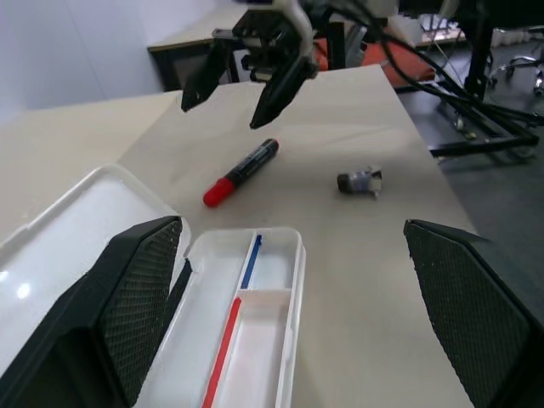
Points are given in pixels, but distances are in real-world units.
point (254, 171) ↔ point (303, 368) distance: 22.3 cm.
point (303, 368) or point (142, 266) farther away: Point (303, 368).
point (116, 349)-point (260, 218) closer to camera: Point (116, 349).
